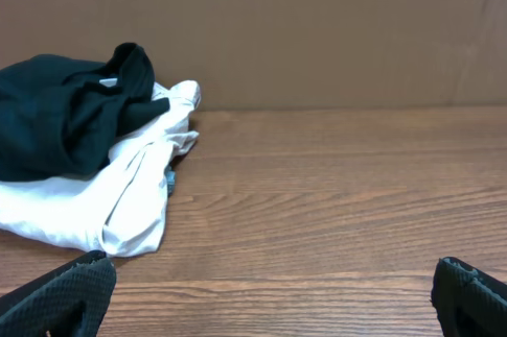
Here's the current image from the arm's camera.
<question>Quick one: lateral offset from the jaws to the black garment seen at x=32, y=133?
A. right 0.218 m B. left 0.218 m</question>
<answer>B. left 0.218 m</answer>
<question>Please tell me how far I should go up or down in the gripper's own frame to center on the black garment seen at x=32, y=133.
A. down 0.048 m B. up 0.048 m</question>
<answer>A. down 0.048 m</answer>
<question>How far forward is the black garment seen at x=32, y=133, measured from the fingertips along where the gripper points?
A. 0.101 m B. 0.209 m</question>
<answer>B. 0.209 m</answer>
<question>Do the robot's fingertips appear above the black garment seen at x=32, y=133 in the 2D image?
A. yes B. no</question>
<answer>B. no</answer>
